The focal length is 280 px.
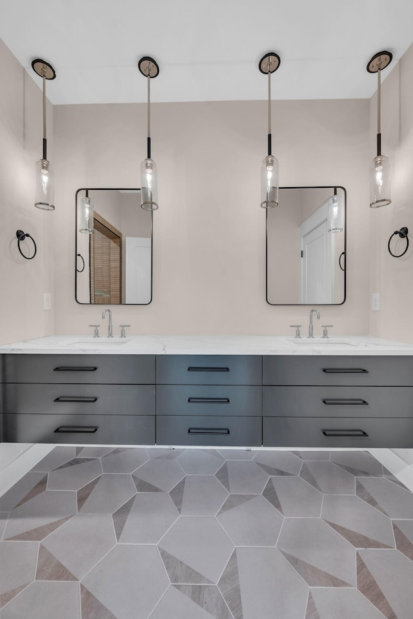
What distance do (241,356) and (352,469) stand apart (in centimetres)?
115

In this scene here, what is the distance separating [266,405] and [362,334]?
44.3 inches

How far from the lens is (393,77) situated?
186 cm

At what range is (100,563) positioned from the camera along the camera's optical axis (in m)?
1.19

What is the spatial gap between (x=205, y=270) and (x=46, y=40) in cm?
168

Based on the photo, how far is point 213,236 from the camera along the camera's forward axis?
7.11 feet

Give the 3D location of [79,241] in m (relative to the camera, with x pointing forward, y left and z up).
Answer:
(2.18, 0.98, 0.53)

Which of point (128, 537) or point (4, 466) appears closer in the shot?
point (128, 537)

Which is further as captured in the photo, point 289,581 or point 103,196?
point 103,196

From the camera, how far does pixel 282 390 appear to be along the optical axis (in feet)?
4.94

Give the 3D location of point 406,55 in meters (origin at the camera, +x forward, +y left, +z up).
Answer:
(1.74, -1.23, 1.55)

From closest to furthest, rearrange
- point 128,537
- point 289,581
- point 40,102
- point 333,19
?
point 289,581, point 128,537, point 333,19, point 40,102

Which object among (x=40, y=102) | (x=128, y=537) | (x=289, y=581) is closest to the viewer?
(x=289, y=581)

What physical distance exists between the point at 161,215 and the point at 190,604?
7.04ft

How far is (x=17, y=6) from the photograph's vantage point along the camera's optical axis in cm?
150

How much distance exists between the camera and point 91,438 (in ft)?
5.00

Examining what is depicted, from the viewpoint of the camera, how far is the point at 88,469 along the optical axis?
1845 mm

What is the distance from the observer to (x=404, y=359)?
149 cm

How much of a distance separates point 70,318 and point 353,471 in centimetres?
227

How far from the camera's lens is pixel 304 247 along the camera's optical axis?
2076mm

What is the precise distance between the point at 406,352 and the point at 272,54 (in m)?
1.93

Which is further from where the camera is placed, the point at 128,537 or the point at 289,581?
the point at 128,537

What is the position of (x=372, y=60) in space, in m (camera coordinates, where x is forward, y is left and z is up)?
(1.80, -1.05, 1.58)
